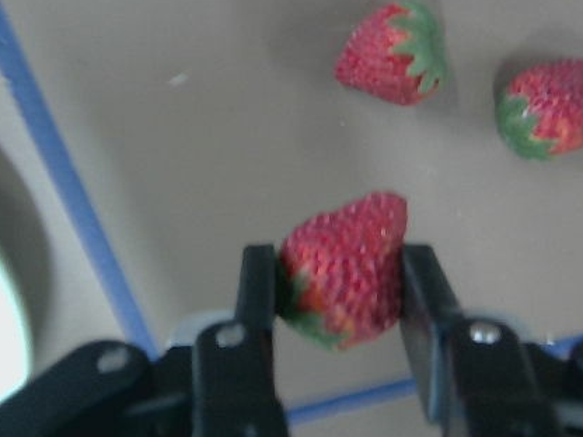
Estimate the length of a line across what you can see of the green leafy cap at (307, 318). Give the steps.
Real span ≈ 2.1 cm
Opposite edges: (276, 271), (328, 349)
Span in the image = sqrt((328 - 276)^2 + (349 - 271)^2) = 94 px
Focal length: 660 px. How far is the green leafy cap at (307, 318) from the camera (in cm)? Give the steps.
Distance = focal length * real span / span in the image = 660 * 2.1 / 94 = 14.7 cm
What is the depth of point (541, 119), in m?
0.209
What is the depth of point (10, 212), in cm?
23.6
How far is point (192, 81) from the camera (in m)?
0.223
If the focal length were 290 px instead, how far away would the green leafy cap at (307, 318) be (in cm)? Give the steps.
Distance = focal length * real span / span in the image = 290 * 2.1 / 94 = 6.5 cm
